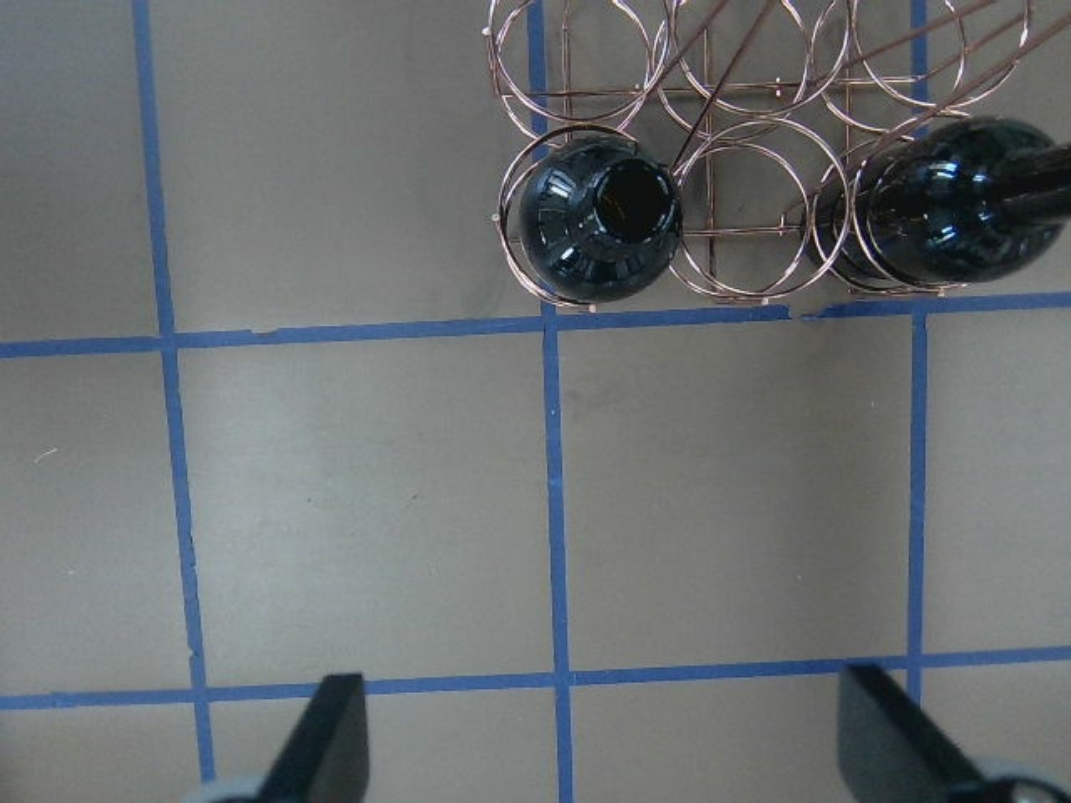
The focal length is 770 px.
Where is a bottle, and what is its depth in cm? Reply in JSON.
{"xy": [964, 204], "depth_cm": 31.6}
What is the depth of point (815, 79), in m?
0.475
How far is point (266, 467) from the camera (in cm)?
50.4
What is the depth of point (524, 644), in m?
0.519
